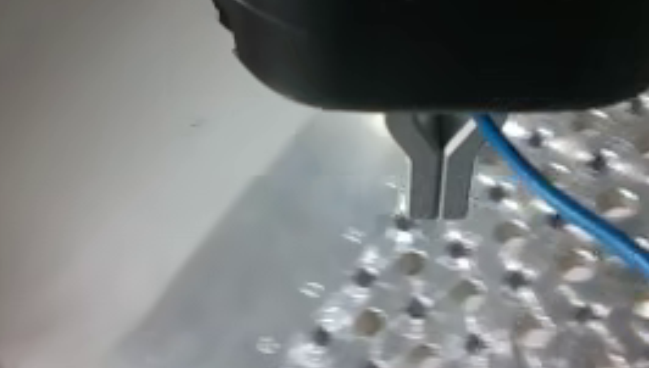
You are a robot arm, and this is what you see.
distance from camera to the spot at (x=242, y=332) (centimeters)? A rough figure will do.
Close to 22 centimeters.

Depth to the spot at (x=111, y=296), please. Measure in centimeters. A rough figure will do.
It's roughly 123 centimeters from the lens.

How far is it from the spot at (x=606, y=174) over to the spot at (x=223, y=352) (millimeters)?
The distance is about 122 millimeters.

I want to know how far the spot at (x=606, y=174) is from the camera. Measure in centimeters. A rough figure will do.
That's 20 centimeters.

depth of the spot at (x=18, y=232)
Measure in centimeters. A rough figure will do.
143 centimeters, roughly.

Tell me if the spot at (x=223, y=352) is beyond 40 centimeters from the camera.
No

